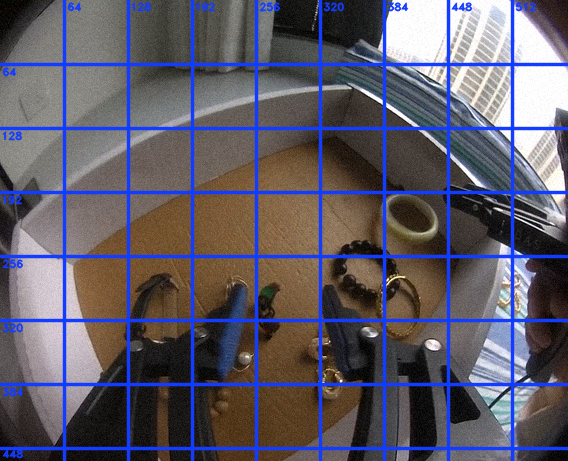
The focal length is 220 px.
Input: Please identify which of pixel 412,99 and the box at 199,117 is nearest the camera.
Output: box at 199,117
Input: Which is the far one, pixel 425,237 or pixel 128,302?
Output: pixel 425,237
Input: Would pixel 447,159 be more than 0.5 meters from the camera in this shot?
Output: no
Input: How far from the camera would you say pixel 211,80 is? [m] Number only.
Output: 0.448
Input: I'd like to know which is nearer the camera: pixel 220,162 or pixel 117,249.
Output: pixel 117,249
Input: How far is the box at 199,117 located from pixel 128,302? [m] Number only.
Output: 0.190
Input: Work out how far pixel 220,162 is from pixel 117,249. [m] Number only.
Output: 0.156
